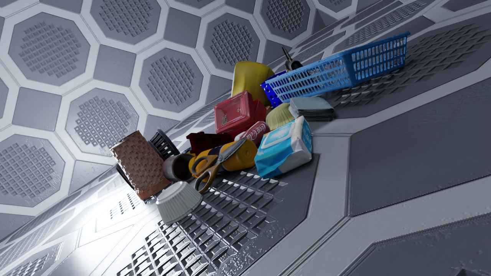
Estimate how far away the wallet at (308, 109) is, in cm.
92.2
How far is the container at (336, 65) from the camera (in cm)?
101.6
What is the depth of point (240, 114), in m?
1.18
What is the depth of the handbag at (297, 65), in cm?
128.8
